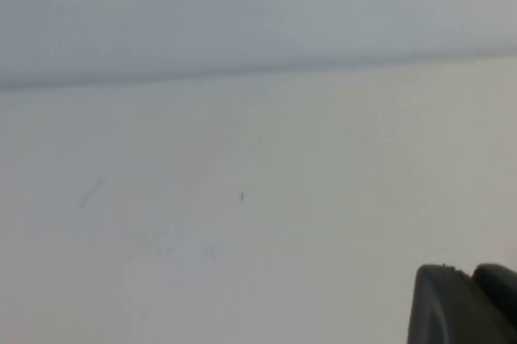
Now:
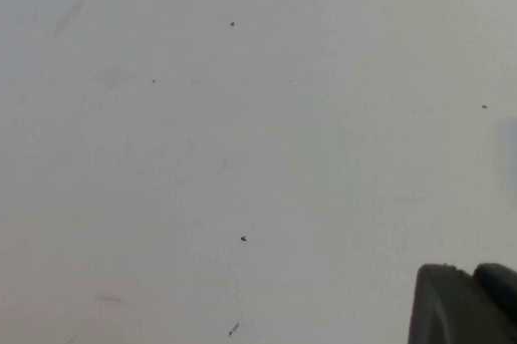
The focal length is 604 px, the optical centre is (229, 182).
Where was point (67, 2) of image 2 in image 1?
[89, 193]
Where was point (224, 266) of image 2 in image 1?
out of view
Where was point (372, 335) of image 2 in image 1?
out of view
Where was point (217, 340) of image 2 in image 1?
out of view
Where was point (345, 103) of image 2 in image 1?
[346, 289]
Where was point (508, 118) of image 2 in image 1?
hidden
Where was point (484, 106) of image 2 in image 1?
hidden
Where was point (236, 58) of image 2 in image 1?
[243, 244]
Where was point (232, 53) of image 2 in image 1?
[239, 240]
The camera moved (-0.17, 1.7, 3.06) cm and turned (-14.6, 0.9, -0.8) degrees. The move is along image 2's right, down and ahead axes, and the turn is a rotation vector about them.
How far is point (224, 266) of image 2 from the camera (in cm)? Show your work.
Same point in image 1: out of view, so can't triangulate
Depth ≈ 28.6 cm
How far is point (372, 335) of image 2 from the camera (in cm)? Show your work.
Same point in image 1: out of view, so can't triangulate
Depth ≈ 25.2 cm
